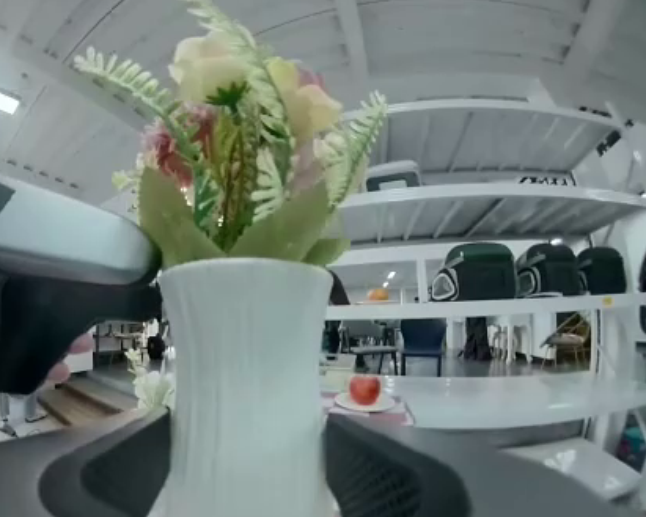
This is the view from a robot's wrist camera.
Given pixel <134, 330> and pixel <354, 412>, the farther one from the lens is pixel <134, 330>.
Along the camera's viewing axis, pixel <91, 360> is one hundred eighty-four centimetres out.
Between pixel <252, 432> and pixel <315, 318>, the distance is five centimetres.
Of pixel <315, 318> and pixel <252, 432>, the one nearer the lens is pixel <252, 432>.
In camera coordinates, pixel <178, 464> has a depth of six centimetres.
